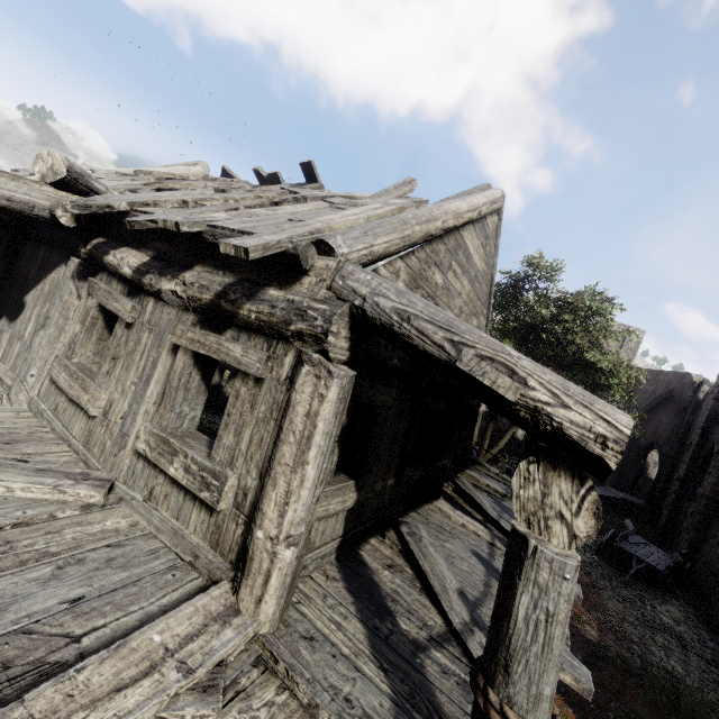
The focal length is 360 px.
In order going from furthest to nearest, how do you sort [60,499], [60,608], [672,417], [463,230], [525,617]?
[672,417] > [463,230] > [60,499] > [60,608] > [525,617]

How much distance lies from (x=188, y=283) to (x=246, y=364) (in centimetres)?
138

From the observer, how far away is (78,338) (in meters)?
4.98

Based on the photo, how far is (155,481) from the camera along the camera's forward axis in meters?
3.76

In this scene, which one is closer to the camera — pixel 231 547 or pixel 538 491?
pixel 538 491

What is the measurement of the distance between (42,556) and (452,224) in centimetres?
571

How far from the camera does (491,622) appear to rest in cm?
231

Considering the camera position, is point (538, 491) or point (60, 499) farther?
point (60, 499)

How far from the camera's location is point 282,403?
10.5 feet

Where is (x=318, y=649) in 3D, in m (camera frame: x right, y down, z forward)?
(-0.33, 2.37, 2.94)

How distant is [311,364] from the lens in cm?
297

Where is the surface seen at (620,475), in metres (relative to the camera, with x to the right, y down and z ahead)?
(19.31, 8.60, 26.58)

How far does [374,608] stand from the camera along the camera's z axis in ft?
12.2

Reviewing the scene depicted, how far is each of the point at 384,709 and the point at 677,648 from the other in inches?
442

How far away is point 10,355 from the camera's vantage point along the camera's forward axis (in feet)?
18.8

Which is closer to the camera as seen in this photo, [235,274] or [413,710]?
[413,710]

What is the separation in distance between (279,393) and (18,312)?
569 cm

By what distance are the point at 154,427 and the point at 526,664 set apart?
372cm

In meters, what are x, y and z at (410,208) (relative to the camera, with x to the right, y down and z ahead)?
(0.77, -2.29, 5.45)

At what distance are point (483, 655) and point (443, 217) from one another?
4614mm

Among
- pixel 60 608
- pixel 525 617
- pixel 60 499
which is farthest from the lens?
pixel 60 499

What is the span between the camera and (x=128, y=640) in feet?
7.82

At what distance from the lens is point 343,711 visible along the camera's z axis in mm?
2531
